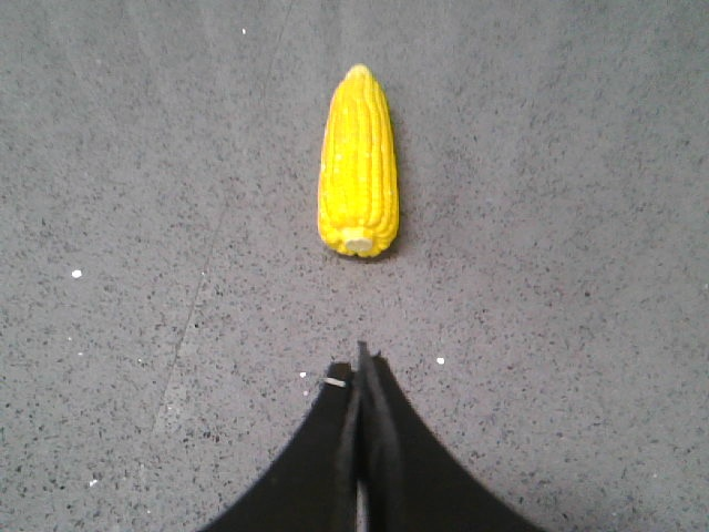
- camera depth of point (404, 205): 15.0 inches
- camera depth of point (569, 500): 10.4 inches
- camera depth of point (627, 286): 13.3 inches
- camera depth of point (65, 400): 11.6 inches
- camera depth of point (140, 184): 15.5 inches
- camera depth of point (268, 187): 15.4 inches
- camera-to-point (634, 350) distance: 12.3 inches
